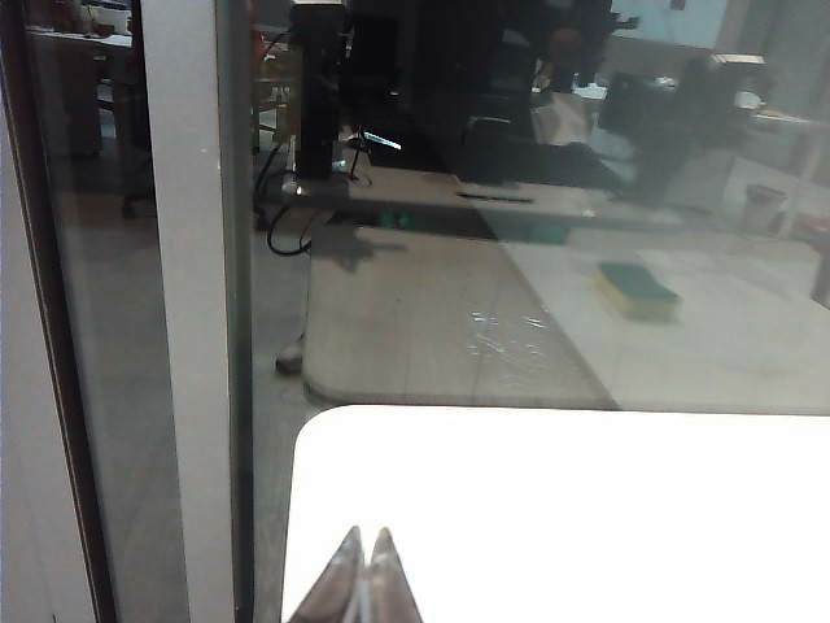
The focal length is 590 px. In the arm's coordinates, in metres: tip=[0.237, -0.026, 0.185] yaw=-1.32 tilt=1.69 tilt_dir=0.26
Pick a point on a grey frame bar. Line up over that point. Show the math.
Grey frame bar: pixel (188, 313)
Going straight down, the gripper lands: below the image
Error right in the image ≈ -0.134 m
Error up in the image ≈ 0.258 m
Image right, in the arm's axes = (cos(yaw), sin(yaw)) = (cos(-1.32), sin(-1.32)) = (0.248, -0.969)
Image up, in the arm's axes = (-sin(yaw), cos(yaw)) = (0.969, 0.248)
Move = error right · image right + error up · image up = -0.134 · (0.248, -0.969) + 0.258 · (0.969, 0.248) = (0.217, 0.194) m
Goal = tip + move = (0.237, -0.026) + (0.217, 0.194) = (0.454, 0.168) m
Length of the move = √(0.217² + 0.194²) = 0.291 m
Lined up before the move (within 0.02 m)? 0.291 ≥ 0.02, so no
